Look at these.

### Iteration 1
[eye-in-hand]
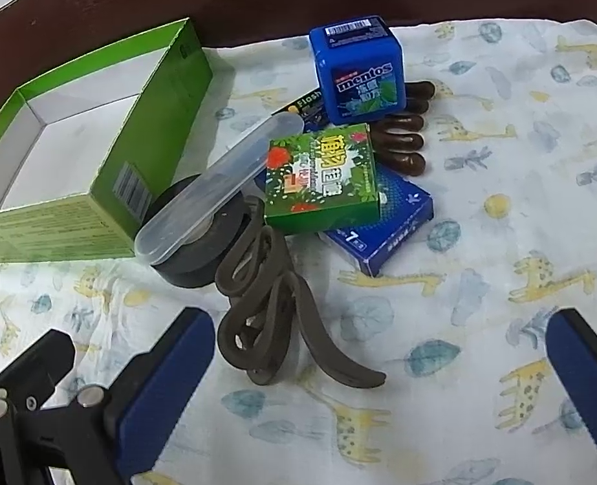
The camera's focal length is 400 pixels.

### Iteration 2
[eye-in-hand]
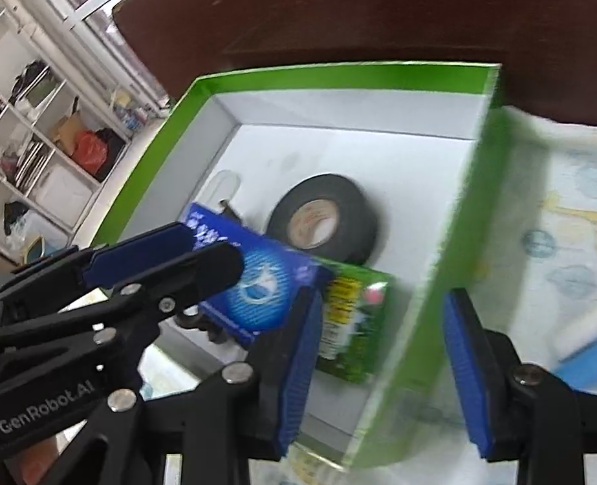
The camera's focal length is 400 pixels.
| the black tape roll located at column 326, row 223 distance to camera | 25 cm. |
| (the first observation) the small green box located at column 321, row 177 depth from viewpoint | 21 cm. |
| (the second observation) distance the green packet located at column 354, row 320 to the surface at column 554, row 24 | 18 cm. |
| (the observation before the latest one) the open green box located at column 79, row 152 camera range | 37 cm. |
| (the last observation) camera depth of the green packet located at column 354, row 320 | 20 cm. |
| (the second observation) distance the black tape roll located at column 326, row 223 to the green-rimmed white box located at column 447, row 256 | 10 cm. |
